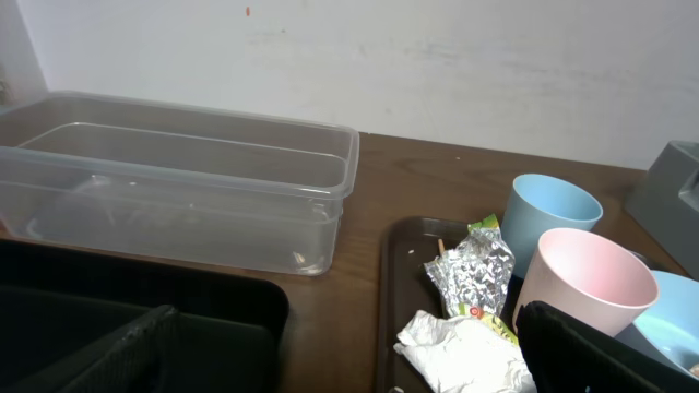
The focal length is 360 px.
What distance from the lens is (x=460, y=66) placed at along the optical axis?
0.542 metres

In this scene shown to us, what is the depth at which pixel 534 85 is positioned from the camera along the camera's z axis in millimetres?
550

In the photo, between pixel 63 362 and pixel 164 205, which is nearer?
pixel 63 362

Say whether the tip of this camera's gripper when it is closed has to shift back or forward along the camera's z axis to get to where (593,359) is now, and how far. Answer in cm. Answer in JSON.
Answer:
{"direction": "back", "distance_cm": 2.7}

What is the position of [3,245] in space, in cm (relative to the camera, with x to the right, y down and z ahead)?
(-25.6, 3.5, 25.8)

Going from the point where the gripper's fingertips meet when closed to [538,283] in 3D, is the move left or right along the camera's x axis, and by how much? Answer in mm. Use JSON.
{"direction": "right", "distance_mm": 130}

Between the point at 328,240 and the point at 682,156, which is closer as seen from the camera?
the point at 328,240

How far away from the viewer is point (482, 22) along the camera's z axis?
508mm

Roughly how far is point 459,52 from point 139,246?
48.9cm

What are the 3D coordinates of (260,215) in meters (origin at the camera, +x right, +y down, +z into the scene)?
(-0.072, 0.014, 0.277)

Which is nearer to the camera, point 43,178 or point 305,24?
point 43,178

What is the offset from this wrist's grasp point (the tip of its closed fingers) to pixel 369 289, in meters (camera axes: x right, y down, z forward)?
(0.016, 0.049, 0.220)

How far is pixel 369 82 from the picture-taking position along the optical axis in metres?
0.565

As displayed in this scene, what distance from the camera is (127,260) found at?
259 mm

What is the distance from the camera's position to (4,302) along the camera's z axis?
26.1cm

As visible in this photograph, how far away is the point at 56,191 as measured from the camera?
0.910 feet

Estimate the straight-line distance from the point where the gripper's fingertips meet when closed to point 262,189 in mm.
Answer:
177

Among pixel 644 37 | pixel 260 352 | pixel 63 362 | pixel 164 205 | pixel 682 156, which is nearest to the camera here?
pixel 63 362

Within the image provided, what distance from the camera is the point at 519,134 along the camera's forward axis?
0.594 meters

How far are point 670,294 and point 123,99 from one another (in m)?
0.547

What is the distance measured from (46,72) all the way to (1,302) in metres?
0.507

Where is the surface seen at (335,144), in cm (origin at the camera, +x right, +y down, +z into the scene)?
(-1.7, -5.5, 36.9)

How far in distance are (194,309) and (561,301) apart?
10.24 inches

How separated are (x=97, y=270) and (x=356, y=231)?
0.229m

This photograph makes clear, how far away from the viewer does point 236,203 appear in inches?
10.64

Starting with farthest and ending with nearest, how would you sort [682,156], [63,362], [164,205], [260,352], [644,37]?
[644,37]
[682,156]
[164,205]
[260,352]
[63,362]

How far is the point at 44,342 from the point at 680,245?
60.5 cm
